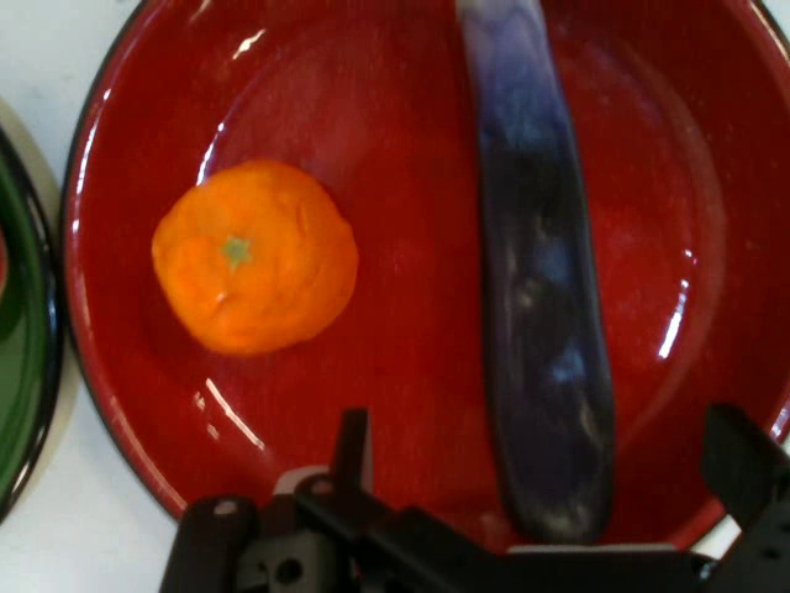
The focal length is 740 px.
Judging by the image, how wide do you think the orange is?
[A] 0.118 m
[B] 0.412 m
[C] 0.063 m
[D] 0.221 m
[C] 0.063 m
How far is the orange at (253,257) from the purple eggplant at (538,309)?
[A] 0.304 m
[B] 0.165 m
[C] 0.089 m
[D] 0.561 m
[C] 0.089 m
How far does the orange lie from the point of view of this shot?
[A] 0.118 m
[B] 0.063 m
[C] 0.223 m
[C] 0.223 m
